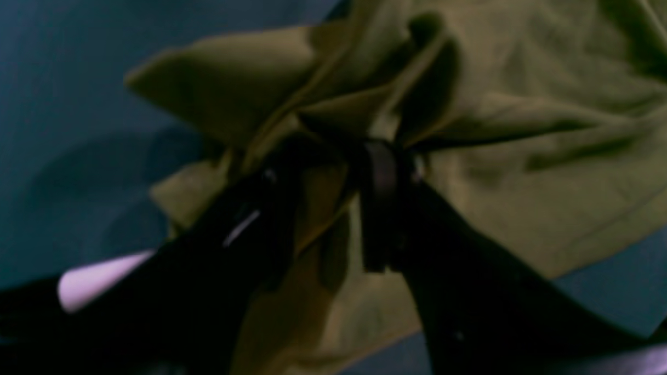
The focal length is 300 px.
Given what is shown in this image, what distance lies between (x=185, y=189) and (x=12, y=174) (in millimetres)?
66

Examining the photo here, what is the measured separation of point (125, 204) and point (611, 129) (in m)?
0.247

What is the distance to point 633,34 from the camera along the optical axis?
162 millimetres

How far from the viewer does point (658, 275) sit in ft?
0.602

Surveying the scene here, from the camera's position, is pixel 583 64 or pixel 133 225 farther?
pixel 583 64

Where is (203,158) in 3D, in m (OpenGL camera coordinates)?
(-0.056, 0.012, -0.128)

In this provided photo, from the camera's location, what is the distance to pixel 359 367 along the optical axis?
0.147 metres

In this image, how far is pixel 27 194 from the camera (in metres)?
0.119

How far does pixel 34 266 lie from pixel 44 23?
0.319ft

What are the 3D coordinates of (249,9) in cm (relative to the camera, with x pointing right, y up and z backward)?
(-3.8, 8.0, -13.5)

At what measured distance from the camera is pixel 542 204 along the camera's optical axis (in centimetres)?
16.0

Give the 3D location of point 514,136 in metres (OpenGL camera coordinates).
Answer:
(0.094, 0.026, -0.153)

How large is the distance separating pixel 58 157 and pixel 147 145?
0.033 m

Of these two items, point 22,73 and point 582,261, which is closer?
point 22,73

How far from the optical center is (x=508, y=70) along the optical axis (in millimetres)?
151

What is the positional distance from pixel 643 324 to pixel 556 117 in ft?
0.506

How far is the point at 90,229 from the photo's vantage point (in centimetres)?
12.4

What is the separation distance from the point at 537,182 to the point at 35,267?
23.8 cm

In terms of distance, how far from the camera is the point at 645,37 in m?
0.161

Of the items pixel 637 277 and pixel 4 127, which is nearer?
pixel 4 127

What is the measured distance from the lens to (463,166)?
0.147 metres
